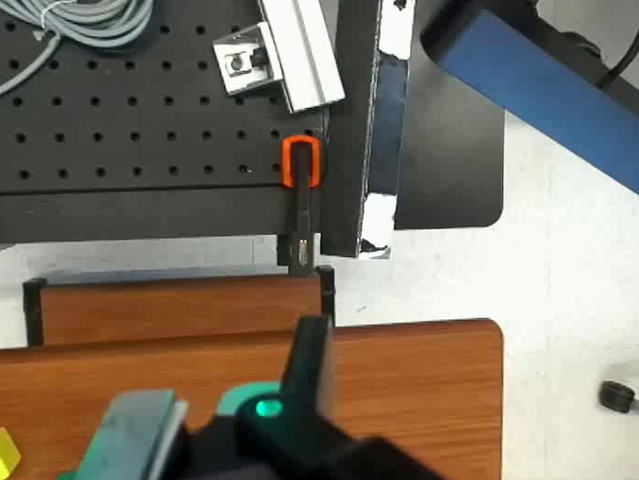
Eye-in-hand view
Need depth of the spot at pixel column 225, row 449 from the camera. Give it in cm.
11.3 cm.
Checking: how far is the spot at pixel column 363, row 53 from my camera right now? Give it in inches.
20.6 in.
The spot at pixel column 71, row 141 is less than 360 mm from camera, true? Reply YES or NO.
NO.
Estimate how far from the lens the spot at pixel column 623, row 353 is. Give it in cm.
138.5 cm.
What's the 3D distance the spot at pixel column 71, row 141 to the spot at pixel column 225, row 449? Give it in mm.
439 mm.
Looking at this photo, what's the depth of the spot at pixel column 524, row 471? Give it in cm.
139.1 cm.
